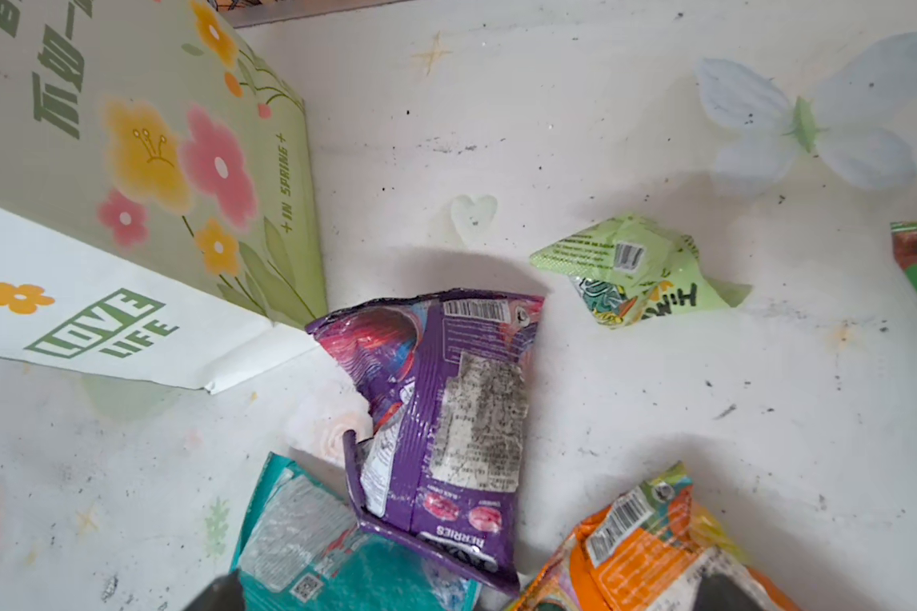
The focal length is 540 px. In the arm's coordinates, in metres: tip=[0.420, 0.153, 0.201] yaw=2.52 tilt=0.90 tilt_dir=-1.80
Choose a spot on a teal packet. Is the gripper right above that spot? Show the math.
Teal packet: pixel (366, 606)
Going straight down, the gripper lands at: (621, 546)
Gap right in the image ~ -0.118 m
Gap up in the image ~ -0.026 m
Image right, in the arm's axes = (cos(yaw), sin(yaw)) = (cos(2.52), sin(2.52)) = (-0.813, 0.582)
Image up, in the arm's axes = (-sin(yaw), cos(yaw)) = (-0.582, -0.813)
Move = gap right * image right + gap up * image up = -0.118 * (-0.813, 0.582) + (-0.026) * (-0.582, -0.813) = (0.111, -0.048) m
Goal = tip + move = (0.420, 0.153) + (0.111, -0.048) = (0.531, 0.105) m
Length of the move = sqrt(0.111**2 + (-0.048)**2) = 0.121 m
Lined up (within 0.02 m)? 0.121 >= 0.02, so no
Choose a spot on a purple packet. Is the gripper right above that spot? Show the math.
Purple packet: pixel (449, 421)
Going straight down, the gripper lands at: (621, 546)
Gap right in the image ~ -0.073 m
Gap up in the image ~ 0.051 m
Image right, in the arm's axes = (cos(yaw), sin(yaw)) = (cos(2.52), sin(2.52)) = (-0.813, 0.582)
Image up, in the arm's axes = (-sin(yaw), cos(yaw)) = (-0.582, -0.813)
Move = gap right * image right + gap up * image up = -0.073 * (-0.813, 0.582) + 0.051 * (-0.582, -0.813) = (0.030, -0.084) m
Goal = tip + move = (0.420, 0.153) + (0.030, -0.084) = (0.450, 0.069) m
Length of the move = sqrt(0.030**2 + (-0.084)**2) = 0.089 m
Lined up (within 0.02 m)? 0.089 >= 0.02, so no
